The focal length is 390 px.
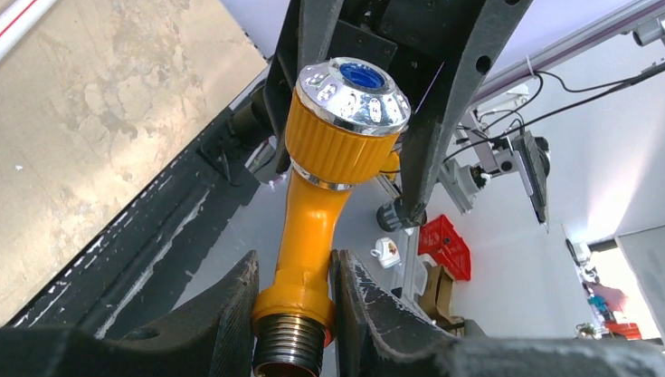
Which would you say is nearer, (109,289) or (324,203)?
(324,203)

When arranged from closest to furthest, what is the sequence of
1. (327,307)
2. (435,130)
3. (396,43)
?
(327,307) → (435,130) → (396,43)

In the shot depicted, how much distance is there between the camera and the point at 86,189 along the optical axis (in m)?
0.417

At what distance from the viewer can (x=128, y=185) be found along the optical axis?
18.10 inches

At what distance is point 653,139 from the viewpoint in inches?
88.28

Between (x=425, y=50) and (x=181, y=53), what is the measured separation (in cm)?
52.5

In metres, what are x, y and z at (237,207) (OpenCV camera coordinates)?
(-0.142, 0.029, 0.576)

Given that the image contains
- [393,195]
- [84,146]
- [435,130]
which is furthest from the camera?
[393,195]

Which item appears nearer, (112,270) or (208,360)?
(208,360)

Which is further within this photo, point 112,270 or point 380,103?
point 112,270

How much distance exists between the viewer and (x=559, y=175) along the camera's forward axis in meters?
2.549

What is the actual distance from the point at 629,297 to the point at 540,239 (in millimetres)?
633

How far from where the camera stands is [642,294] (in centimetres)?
249.1

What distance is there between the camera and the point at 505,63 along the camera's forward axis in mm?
756

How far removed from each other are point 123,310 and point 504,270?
118.18 inches

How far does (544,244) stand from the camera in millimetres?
2893

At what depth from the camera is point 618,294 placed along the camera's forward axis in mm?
2560

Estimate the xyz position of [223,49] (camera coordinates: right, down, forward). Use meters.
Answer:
(-0.200, -0.255, 0.711)

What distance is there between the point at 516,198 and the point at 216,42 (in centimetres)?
273.7

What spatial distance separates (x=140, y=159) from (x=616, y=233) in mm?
3271

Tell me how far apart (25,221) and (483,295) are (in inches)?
118.42

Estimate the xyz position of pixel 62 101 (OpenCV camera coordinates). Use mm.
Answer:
(-308, -98, 434)

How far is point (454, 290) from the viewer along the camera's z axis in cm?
307.8
